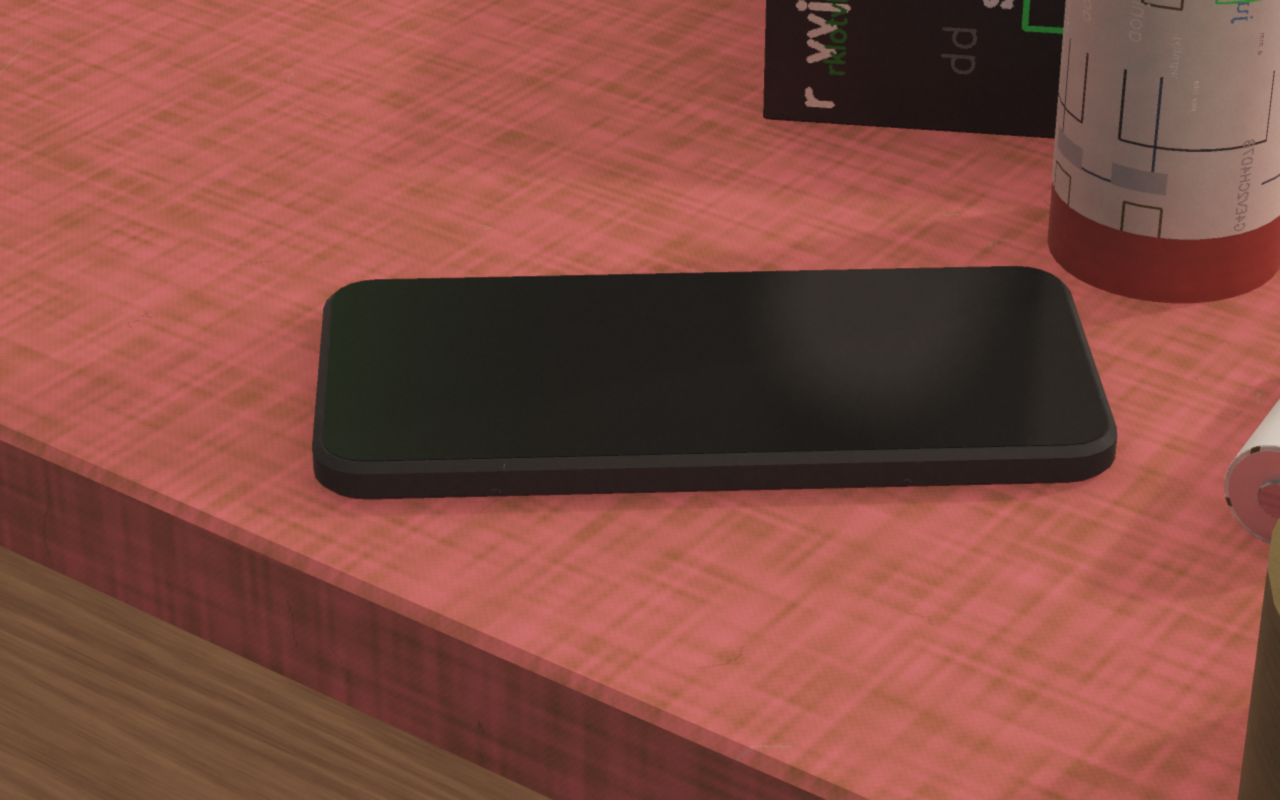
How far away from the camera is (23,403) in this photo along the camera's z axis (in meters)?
0.605

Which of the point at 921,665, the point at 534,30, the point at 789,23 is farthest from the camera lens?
the point at 534,30

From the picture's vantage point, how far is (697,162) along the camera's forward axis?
0.695 metres

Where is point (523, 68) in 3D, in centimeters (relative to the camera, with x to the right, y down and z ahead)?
(-2.8, -7.9, 73.7)

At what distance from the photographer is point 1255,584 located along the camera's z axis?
553 millimetres

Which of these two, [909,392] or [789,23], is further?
[789,23]

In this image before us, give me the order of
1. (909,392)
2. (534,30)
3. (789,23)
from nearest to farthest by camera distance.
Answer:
(909,392) < (789,23) < (534,30)

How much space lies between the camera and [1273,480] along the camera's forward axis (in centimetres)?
55.6

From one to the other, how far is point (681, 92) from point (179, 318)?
5.87 inches

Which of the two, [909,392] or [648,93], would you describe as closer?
[909,392]

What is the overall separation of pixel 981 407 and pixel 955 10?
13.6cm

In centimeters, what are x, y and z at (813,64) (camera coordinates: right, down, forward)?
(3.9, -7.6, 70.4)

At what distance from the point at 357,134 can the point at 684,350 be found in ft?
0.438

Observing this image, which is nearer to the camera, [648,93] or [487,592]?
[487,592]

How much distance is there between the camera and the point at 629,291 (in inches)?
24.68

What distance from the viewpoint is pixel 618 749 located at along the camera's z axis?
1.734ft

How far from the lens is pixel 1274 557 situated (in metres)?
0.474

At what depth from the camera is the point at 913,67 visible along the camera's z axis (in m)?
0.700

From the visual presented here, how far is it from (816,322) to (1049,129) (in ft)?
0.374

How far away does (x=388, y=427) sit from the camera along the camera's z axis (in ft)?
1.909

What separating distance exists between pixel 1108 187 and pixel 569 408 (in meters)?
0.126

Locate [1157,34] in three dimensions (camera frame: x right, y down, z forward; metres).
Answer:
(0.102, -0.072, 0.611)

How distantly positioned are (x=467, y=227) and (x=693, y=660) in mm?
165
